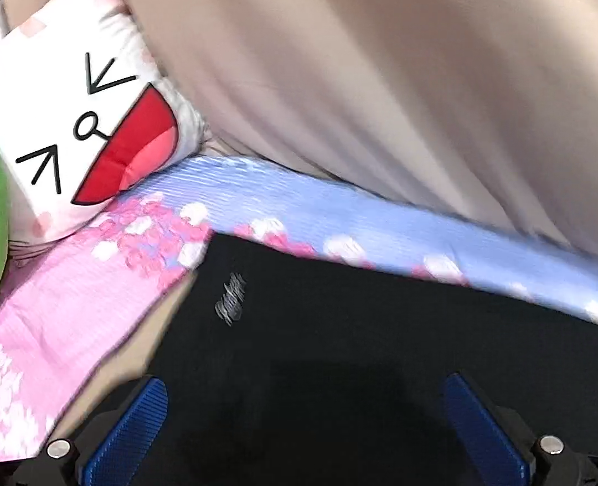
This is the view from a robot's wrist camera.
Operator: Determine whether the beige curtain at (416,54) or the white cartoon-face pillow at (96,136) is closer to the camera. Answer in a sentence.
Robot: Between the beige curtain at (416,54) and the white cartoon-face pillow at (96,136), the one that comes first in depth is the beige curtain.
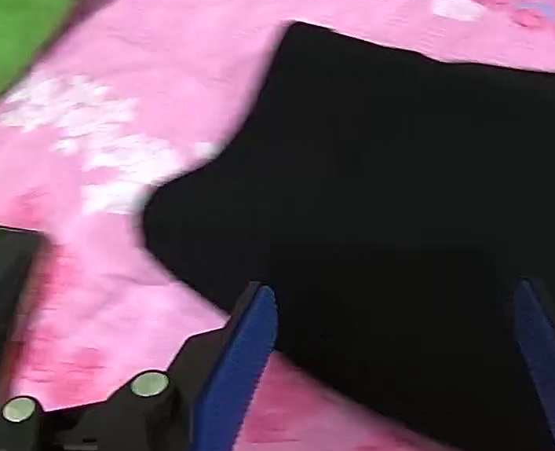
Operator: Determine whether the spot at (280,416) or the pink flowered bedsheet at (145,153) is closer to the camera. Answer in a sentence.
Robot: Between the spot at (280,416) and the pink flowered bedsheet at (145,153), the one that comes first in depth is the spot at (280,416).
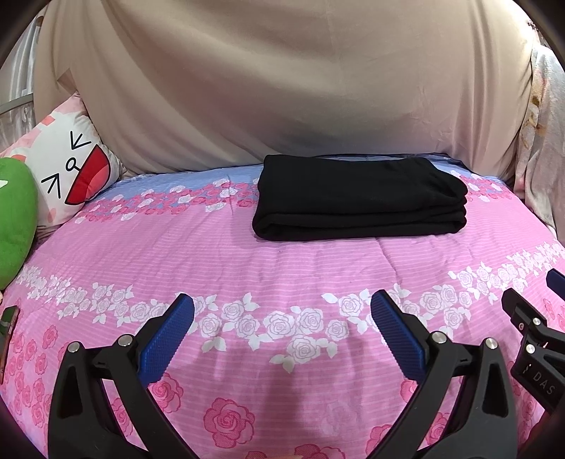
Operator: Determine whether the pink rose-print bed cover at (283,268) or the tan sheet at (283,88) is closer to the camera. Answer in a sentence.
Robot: Between the pink rose-print bed cover at (283,268) and the tan sheet at (283,88), the one that comes first in depth is the pink rose-print bed cover.
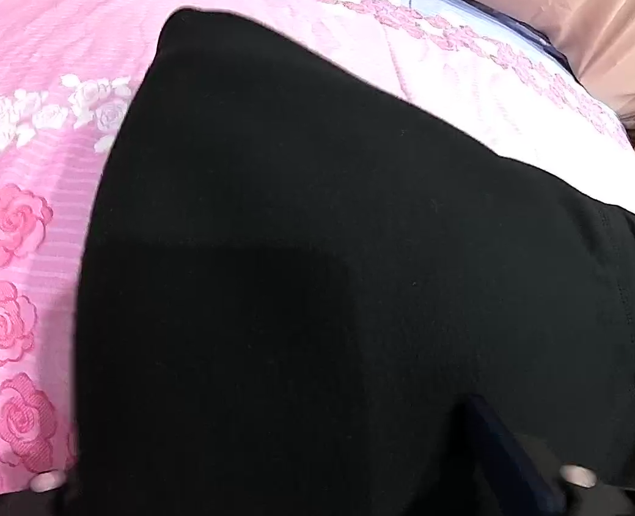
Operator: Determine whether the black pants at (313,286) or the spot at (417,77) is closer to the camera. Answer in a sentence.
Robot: Between the black pants at (313,286) and the spot at (417,77), the one that comes first in depth is the black pants at (313,286).
